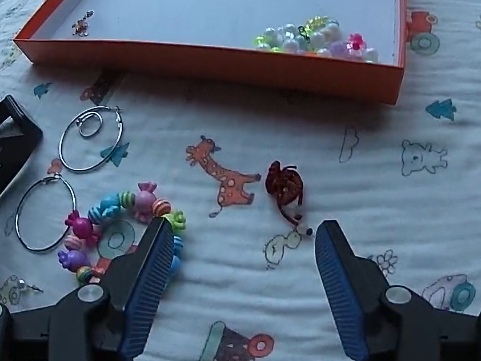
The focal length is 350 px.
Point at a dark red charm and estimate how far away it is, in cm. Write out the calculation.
Pixel: (284, 181)
Opposite edges: (272, 162), (301, 217)
Size in pixels = sqrt((301 - 272)^2 + (217 - 162)^2) = 62 px
True size ≈ 3.0 cm
Distance = focal length * true size / size in pixels = 350 * 3.0 / 62 = 16.9 cm
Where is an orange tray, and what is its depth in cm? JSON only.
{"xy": [218, 64], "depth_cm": 19.7}
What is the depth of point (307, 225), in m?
0.159
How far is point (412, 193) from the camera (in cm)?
15.7
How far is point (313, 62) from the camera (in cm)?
17.0
